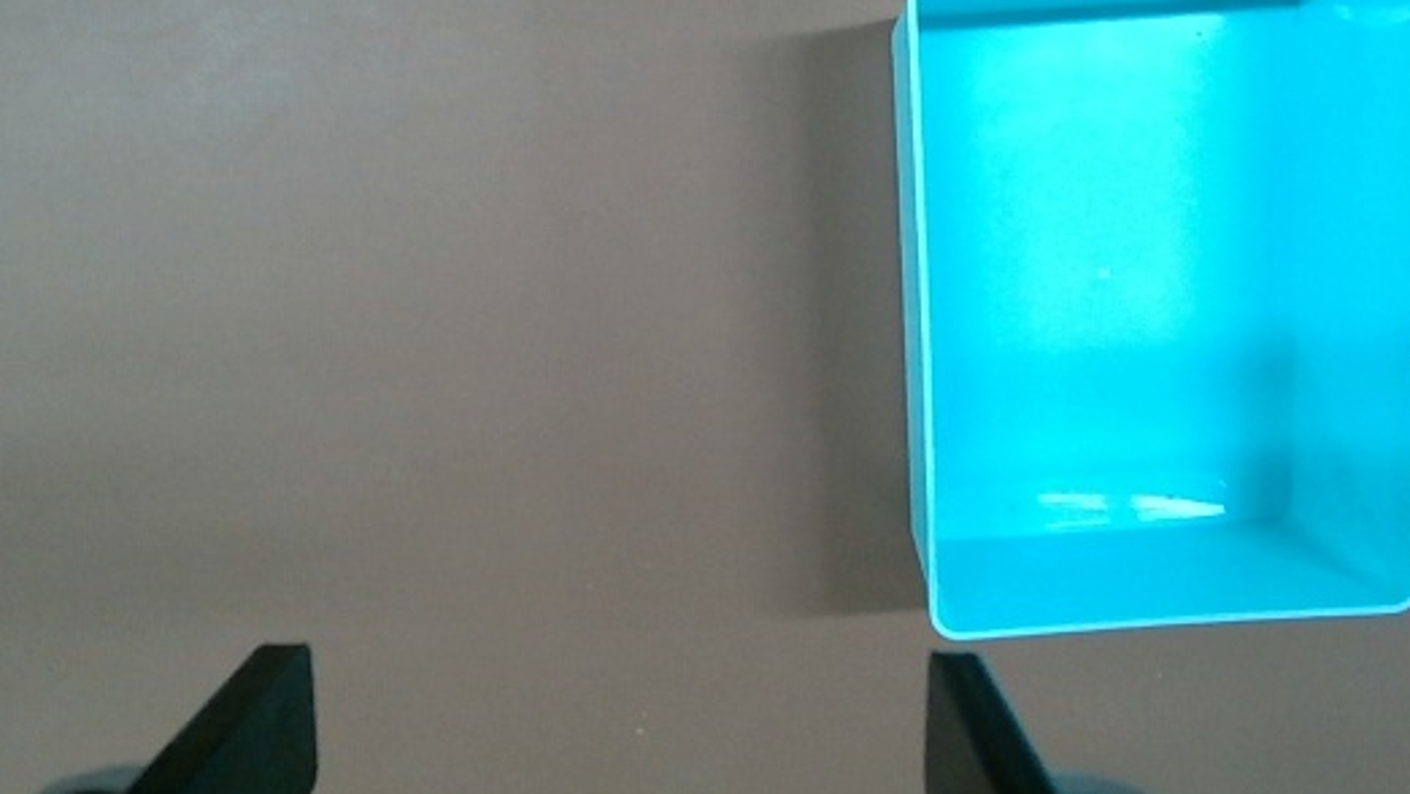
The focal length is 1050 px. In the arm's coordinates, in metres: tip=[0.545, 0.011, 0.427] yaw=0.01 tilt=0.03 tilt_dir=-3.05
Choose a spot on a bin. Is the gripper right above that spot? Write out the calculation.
Bin: at (911, 290)
Where the gripper would land: (696, 308)
Offset right in the image ≈ 0.114 m
Offset up in the image ≈ 0.014 m
Image right, in the arm's axes = (cos(yaw), sin(yaw)) = (cos(0.01), sin(0.01)) = (1.000, 0.010)
Image up, in the arm's axes = (-sin(yaw), cos(yaw)) = (-0.010, 1.000)
Move = offset right · image right + offset up · image up = 0.114 · (1.000, 0.010) + 0.014 · (-0.010, 1.000) = (0.114, 0.015) m
New position = tip + move = (0.545, 0.011) + (0.114, 0.015) = (0.659, 0.026) m
Length of the move = √(0.114² + 0.015²) = 0.115 m
Lined up (within 0.02 m)? 0.115 ≥ 0.02, so no
